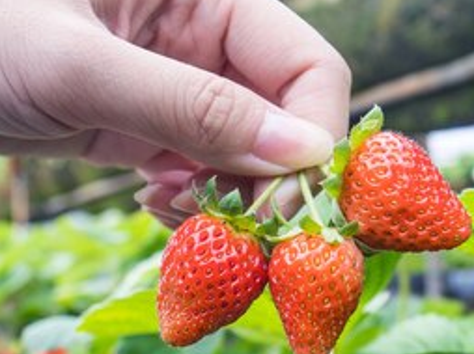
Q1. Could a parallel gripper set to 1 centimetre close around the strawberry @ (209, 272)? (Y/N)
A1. N

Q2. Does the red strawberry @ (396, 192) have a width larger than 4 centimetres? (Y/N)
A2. N

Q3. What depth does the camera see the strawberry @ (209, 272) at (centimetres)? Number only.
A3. 23

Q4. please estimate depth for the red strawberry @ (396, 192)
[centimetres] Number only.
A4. 23

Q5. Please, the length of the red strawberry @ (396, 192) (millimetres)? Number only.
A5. 35

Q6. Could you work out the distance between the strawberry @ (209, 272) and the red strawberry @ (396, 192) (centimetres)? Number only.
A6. 5

